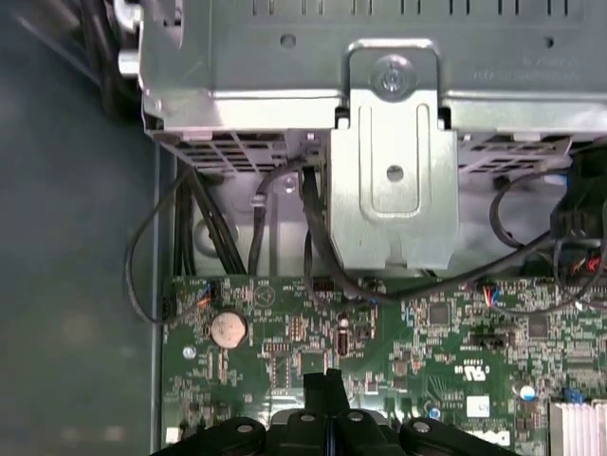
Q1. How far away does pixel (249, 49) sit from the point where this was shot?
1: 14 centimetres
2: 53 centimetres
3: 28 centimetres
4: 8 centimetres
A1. 1

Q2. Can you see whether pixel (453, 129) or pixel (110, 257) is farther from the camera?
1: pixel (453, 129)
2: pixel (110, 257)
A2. 2

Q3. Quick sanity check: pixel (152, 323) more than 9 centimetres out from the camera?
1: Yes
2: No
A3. 1

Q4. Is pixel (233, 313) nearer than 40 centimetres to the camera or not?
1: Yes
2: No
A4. 1

